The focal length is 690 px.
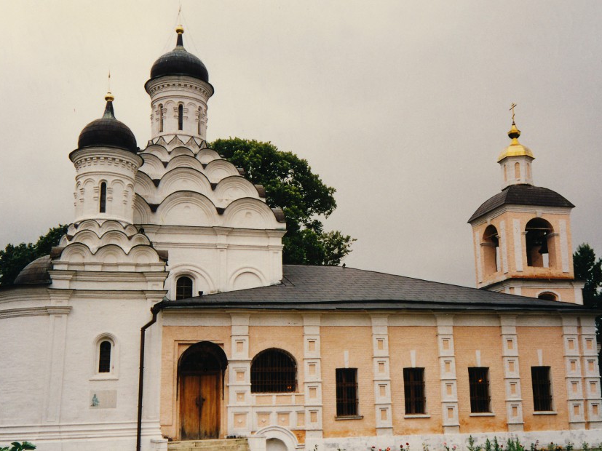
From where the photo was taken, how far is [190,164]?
20.6 metres

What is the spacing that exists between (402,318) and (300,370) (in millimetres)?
2931

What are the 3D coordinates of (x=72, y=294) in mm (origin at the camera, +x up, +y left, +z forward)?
(-1582, 5257, 15755)

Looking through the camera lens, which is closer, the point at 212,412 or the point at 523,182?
the point at 212,412

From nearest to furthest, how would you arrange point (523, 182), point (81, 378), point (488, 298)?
point (81, 378)
point (488, 298)
point (523, 182)

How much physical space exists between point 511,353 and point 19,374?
1199cm

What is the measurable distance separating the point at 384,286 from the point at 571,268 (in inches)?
288

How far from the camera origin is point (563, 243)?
869 inches

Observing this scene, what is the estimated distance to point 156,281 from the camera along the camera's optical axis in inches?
637

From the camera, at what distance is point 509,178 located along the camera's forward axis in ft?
76.2

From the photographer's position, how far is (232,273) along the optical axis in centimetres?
1862

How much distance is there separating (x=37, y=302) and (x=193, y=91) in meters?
9.24

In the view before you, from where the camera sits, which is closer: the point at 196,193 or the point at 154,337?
the point at 154,337

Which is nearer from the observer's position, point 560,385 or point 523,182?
point 560,385

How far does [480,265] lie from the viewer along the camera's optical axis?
23.4 metres

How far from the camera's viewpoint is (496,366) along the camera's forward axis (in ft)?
57.7

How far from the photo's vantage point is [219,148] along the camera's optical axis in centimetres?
2887

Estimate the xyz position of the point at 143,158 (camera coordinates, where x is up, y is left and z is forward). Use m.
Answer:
(1.96, 4.62, 20.14)

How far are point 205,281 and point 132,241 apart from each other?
103 inches

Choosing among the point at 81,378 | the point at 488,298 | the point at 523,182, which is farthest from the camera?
the point at 523,182

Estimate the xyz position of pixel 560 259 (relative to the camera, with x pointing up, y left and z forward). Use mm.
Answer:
(-1086, -8337, 21989)

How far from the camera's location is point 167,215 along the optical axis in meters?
18.8

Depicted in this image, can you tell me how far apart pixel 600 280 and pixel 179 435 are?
23.5 m
